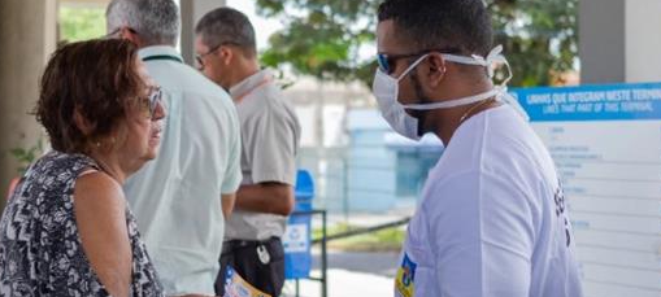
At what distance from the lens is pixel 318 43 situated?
14.3 m

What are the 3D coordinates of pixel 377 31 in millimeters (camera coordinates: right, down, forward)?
(86, -214, 2125)

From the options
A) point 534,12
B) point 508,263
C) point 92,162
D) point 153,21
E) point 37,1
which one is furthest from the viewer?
point 534,12

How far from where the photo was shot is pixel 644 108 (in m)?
3.22

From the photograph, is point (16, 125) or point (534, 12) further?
point (534, 12)

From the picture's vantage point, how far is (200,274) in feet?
10.9

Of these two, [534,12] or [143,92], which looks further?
[534,12]

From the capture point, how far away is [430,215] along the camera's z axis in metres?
1.87

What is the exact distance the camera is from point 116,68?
2.24 metres

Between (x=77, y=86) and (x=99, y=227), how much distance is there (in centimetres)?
30

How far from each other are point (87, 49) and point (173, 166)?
102 cm

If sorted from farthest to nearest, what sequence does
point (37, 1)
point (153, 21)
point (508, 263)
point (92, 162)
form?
point (37, 1), point (153, 21), point (92, 162), point (508, 263)

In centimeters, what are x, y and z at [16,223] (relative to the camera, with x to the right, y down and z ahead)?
(-58, 14, 213)

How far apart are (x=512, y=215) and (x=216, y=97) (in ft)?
5.57

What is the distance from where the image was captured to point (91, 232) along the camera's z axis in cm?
207

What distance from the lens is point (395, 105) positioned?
218cm

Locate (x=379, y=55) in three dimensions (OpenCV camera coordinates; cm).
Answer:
(9, -17, 209)

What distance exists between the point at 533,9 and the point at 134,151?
10.6m

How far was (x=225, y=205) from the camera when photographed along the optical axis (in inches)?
143

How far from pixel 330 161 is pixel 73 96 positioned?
14750mm

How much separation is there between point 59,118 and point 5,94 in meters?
5.61

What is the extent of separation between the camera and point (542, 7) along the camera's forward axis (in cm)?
1237

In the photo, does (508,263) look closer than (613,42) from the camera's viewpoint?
Yes
